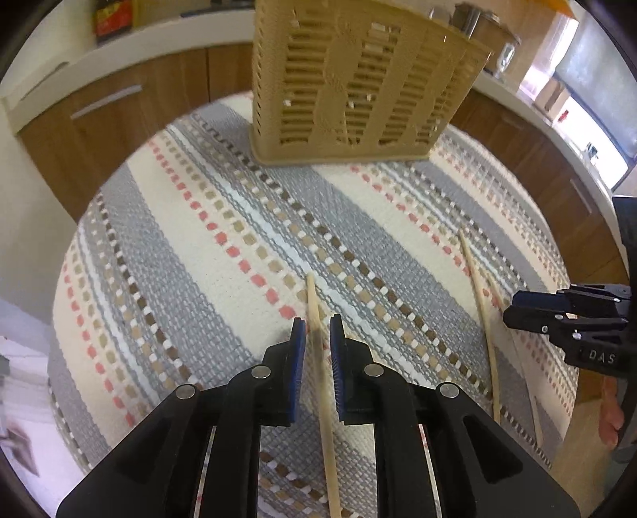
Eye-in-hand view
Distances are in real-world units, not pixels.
Q1. Length of the straight line joining the spot at column 384, row 235 and the spot at column 467, row 208? Roughly is fine.
A1. about 0.11 m

Q2. How much distance lies between the spot at column 385, row 335 and the spot at column 292, row 120, point to point? Roughly is fine.
A2. about 0.16 m

Q3. How far away does the spot at column 385, row 335 sit from the point where this was shot? Roughly is fine.
A3. about 0.14 m

Q4. Is the spot at column 451, row 171 or the spot at column 292, row 120 the nearer one?
A4. the spot at column 292, row 120

Q5. how far away is the spot at column 451, row 171 from the spot at column 342, row 386
Roughly is fine.
A5. about 0.26 m

Q6. which is nearer, the spot at column 342, row 386 or the spot at column 419, row 210
A6. the spot at column 342, row 386

Q7. Along the viewing direction, how far away is the spot at column 384, row 235? Roughly is fine.
A7. about 0.17 m

Q8. In this picture, how far from the camera is the spot at column 467, row 208? Roughly is fine.
A8. about 0.21 m

